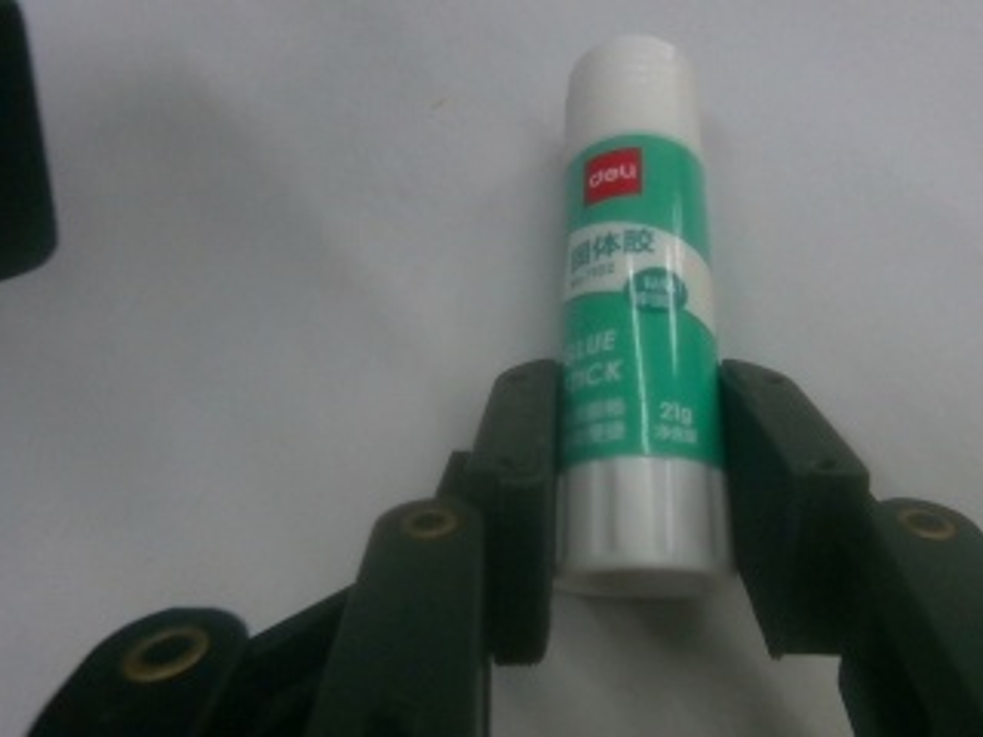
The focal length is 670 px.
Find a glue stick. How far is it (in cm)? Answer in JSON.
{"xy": [643, 499], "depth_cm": 7.2}
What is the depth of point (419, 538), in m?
0.06
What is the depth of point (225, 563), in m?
0.11
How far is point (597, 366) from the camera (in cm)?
8.1
